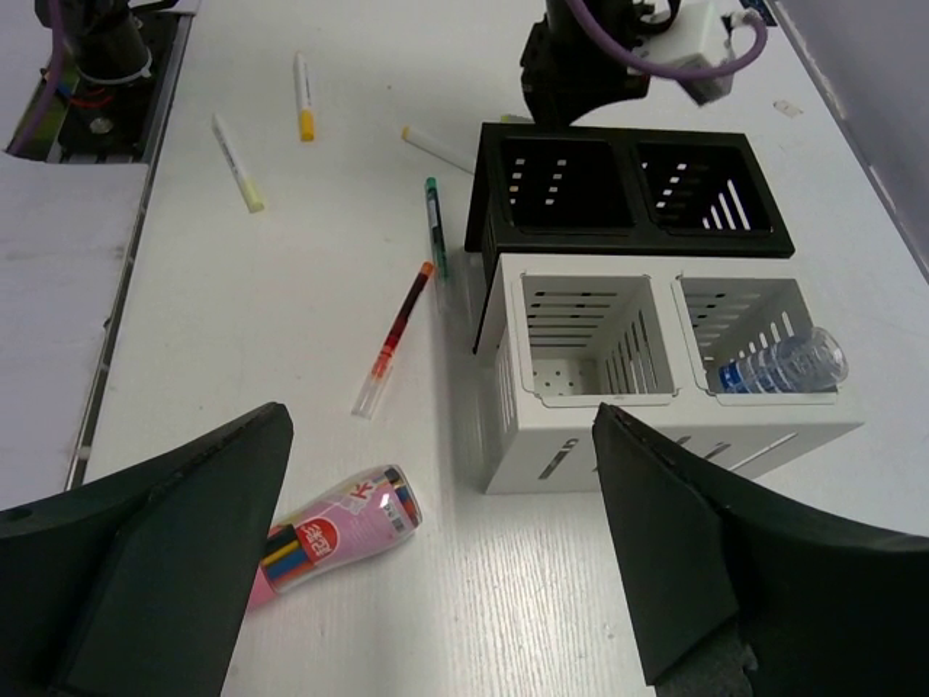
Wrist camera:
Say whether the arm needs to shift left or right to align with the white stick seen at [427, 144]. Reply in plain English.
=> From the hand's current position, the white stick seen at [427, 144] is to the left.
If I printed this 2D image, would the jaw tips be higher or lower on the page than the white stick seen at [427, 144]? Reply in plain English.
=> In the 2D image, the jaw tips appear lower than the white stick seen at [427, 144].
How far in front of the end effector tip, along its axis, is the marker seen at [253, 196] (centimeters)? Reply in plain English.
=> Only counting the approach direction, the marker seen at [253, 196] is forward of the fingertip plane by 33.0 cm.
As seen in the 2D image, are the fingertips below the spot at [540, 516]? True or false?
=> False.
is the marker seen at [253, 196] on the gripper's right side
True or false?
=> false
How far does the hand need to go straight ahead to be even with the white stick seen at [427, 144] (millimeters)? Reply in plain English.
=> The forward distance from the fingertips along the gripper's axis to the white stick seen at [427, 144] is 416 mm.
